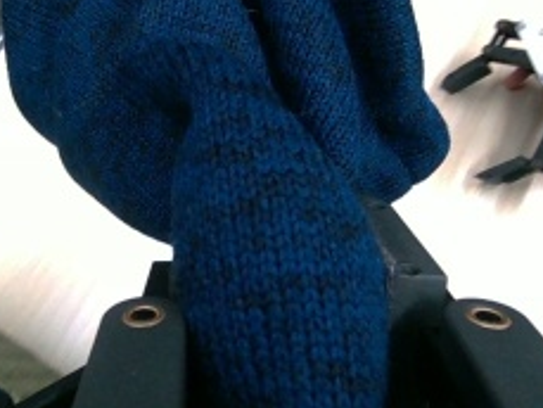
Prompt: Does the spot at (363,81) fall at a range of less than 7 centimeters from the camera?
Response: No.

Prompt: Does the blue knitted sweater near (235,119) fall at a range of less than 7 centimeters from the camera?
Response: No.

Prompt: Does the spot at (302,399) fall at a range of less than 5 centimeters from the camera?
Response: No.

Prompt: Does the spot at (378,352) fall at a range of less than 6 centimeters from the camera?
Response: No.

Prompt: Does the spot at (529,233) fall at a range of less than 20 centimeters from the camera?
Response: No.

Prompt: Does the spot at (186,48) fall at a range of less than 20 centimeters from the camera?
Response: Yes.

